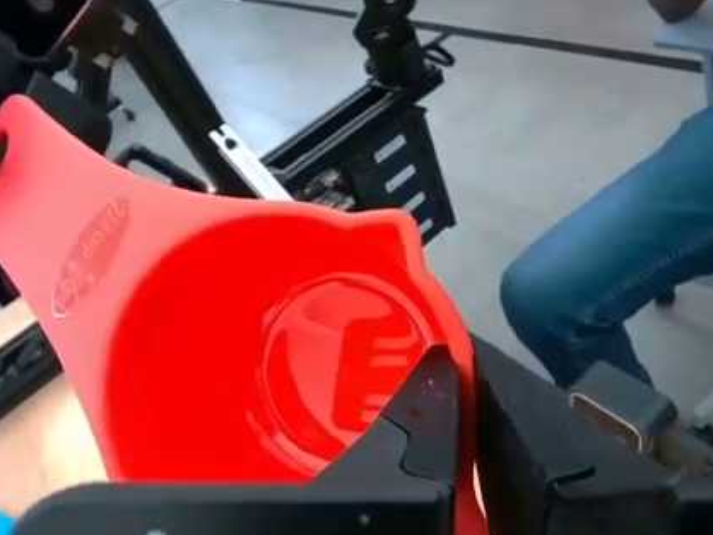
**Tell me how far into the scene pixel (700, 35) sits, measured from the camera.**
~0.663 m

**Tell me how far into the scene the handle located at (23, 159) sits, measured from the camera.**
~0.171 m

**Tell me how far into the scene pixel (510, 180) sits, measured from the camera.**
~1.747 m

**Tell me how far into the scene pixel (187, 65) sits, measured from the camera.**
~0.498 m

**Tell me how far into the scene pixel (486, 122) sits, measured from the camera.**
~2.036 m

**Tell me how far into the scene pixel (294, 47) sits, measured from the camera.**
~3.256 m

